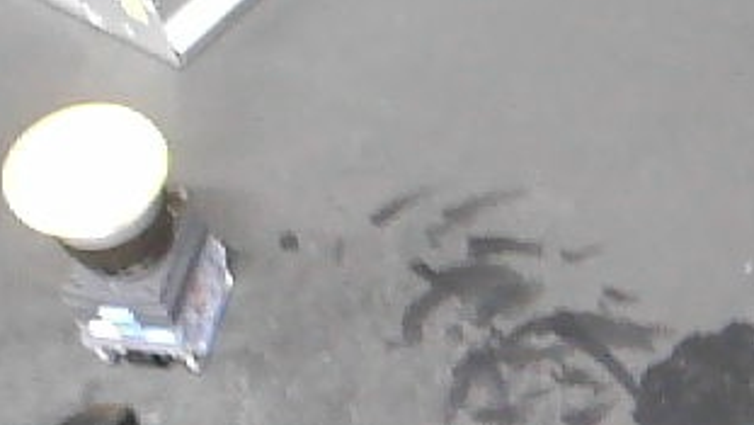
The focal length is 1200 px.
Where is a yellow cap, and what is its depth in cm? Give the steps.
Position in the image: (86, 173)
Edge pixels: (12, 147), (159, 196)
Apparent size = sqrt((159 - 12)^2 + (196 - 147)^2) = 155 px
True size ≈ 4.1 cm
Distance = focal length * true size / apparent size = 1200 * 4.1 / 155 = 31.7 cm
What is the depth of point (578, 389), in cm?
34.0
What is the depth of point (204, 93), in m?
0.418
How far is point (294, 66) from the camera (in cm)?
42.3
